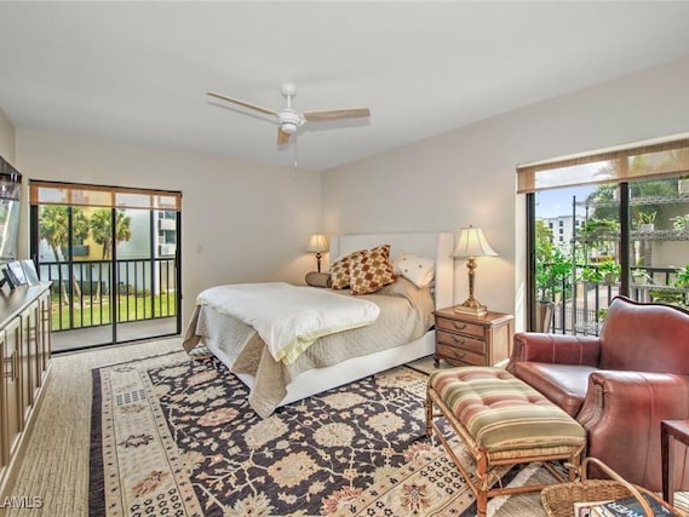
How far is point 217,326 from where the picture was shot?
3299 millimetres

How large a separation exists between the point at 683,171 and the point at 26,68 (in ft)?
15.7

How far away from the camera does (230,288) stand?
145 inches

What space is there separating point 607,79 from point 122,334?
5.80m

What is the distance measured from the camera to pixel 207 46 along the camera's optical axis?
2.16 m

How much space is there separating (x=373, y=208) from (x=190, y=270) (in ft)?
8.80

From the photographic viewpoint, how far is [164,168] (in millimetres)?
4465

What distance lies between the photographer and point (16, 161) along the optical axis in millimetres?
3617

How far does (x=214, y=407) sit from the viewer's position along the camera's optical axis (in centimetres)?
261

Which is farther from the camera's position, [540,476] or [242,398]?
[242,398]

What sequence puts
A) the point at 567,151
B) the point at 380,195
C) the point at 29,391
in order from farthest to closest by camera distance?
the point at 380,195
the point at 567,151
the point at 29,391

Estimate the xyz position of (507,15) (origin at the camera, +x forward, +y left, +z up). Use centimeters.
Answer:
(187, -90, 134)

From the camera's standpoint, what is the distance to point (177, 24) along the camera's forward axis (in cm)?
195

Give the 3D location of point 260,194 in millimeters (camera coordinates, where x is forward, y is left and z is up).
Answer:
(5272, 1297, 995)

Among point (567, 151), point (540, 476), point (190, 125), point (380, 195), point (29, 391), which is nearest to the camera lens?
point (540, 476)

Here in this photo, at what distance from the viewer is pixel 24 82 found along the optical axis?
8.71ft

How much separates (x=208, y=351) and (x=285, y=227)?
2382mm

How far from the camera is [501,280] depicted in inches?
134

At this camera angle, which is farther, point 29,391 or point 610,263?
point 610,263

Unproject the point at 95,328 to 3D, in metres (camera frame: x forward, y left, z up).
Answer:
(4.47, 3.27, -0.92)

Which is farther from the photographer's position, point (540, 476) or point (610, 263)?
point (610, 263)

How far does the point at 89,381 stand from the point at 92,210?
216cm

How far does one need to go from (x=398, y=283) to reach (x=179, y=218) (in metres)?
3.08
